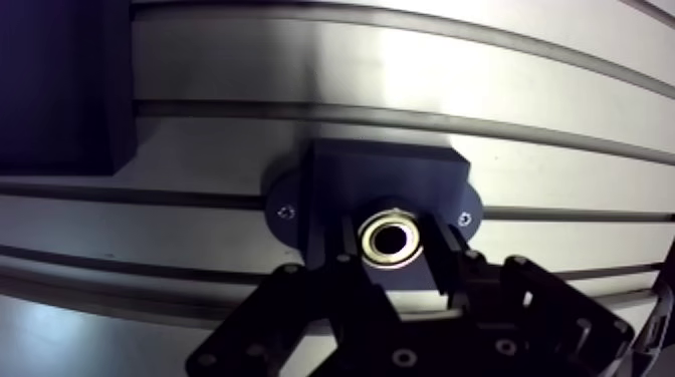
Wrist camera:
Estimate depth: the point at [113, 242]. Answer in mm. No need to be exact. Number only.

208

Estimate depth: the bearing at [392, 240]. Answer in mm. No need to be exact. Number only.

180

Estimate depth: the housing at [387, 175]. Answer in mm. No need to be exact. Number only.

174

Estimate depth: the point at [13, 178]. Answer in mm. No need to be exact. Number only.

190

